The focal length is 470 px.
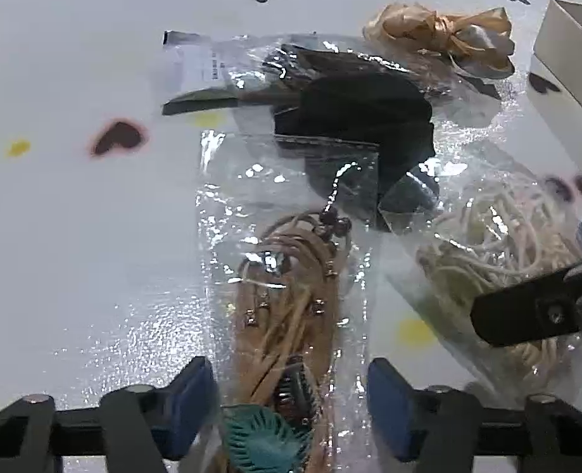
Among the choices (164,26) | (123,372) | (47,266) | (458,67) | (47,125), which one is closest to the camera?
(123,372)

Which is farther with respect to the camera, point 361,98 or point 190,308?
point 361,98

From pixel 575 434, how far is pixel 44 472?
0.096m

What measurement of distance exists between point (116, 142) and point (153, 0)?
18.3 cm

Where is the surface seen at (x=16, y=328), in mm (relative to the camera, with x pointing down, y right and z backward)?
(38, -116, -173)

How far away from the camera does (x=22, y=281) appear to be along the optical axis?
18.6 centimetres

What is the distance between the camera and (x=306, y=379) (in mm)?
144

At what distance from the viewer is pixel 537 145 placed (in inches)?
10.22

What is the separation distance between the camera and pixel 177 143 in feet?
0.791

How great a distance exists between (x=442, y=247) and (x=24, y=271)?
0.581 ft

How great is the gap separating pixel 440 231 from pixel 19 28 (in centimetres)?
37.3

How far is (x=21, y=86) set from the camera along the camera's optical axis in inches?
10.84

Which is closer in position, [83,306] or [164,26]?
[83,306]

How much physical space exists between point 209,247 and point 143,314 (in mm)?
40

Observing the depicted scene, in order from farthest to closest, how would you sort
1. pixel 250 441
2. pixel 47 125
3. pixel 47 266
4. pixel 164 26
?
1. pixel 164 26
2. pixel 47 125
3. pixel 47 266
4. pixel 250 441

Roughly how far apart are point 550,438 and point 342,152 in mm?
157

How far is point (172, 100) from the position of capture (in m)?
0.257

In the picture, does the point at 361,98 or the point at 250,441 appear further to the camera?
the point at 361,98

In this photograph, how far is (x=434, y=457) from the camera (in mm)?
72

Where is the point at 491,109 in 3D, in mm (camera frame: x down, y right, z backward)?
(-83, 129, -277)

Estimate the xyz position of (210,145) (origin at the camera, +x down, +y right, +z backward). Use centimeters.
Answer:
(-4.7, -4.1, -23.7)

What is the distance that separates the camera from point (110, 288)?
0.615 feet

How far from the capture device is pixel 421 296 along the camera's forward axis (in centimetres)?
19.2
